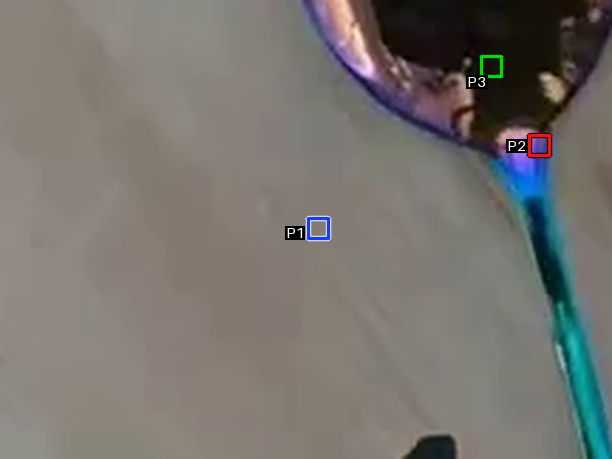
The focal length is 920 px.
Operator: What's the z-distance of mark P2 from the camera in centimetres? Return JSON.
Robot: {"answer_cm": 13.7}
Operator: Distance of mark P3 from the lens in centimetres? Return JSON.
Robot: {"answer_cm": 13.2}
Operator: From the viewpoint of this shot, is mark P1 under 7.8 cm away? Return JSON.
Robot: {"answer": false}
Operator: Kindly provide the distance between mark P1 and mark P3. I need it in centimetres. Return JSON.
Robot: {"answer_cm": 3.8}
